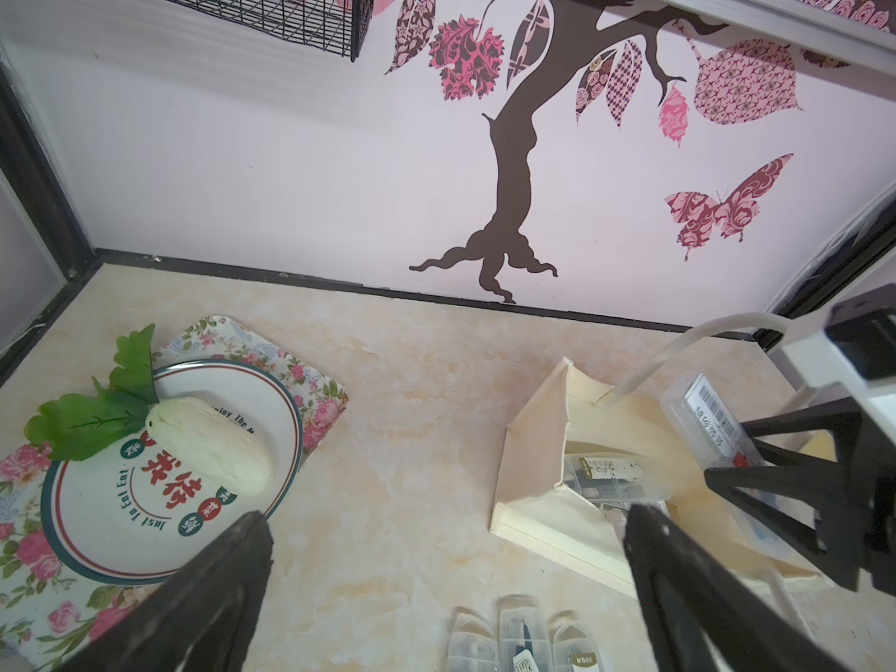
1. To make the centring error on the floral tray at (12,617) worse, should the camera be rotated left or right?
right
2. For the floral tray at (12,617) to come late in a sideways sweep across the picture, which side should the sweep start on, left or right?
right
